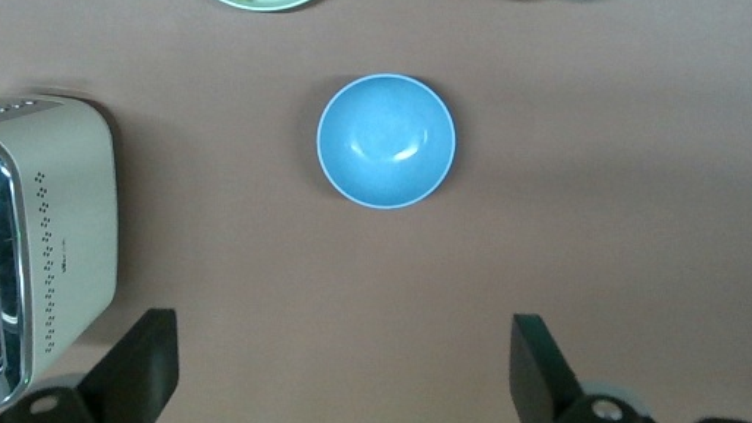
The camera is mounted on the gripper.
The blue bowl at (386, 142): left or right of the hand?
right
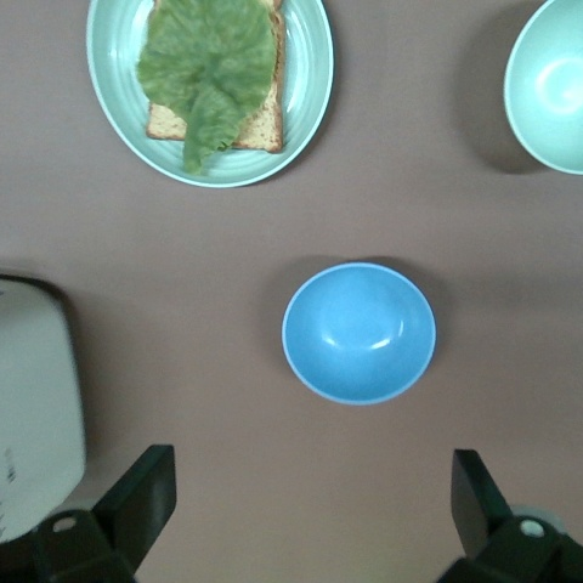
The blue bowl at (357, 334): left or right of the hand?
right
